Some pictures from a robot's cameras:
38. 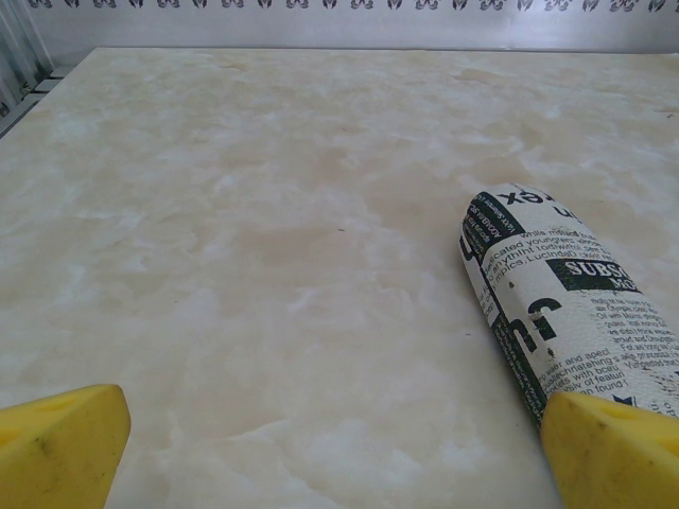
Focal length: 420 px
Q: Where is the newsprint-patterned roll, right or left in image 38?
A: Right.
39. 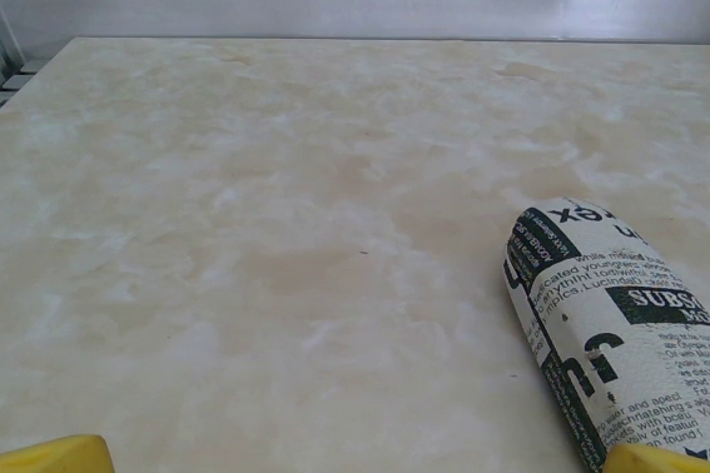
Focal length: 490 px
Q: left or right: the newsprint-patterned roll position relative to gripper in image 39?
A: Right.
